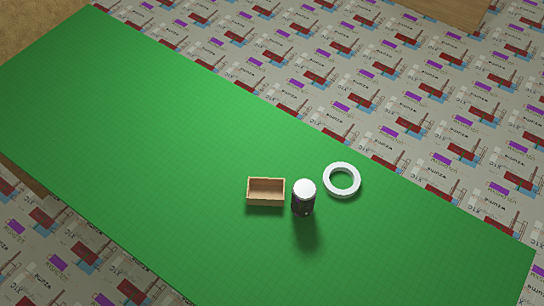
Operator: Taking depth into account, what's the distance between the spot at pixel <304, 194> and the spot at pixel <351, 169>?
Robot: 0.222 m
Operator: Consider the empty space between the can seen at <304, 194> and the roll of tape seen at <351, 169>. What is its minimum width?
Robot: 0.058 m
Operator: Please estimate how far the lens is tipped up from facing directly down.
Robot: 32°
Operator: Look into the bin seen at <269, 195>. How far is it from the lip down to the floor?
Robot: 0.040 m
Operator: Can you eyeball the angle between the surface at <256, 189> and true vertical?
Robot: 90°
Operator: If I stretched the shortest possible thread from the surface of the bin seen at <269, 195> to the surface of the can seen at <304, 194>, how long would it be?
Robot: 0.020 m
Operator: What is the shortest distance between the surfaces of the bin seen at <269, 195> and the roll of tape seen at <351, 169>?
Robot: 0.113 m
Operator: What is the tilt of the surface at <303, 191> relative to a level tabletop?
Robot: 0°
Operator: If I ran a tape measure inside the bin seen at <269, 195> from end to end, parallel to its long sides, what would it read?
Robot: 0.099 m
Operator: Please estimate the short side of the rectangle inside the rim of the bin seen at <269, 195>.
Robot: 0.061 m
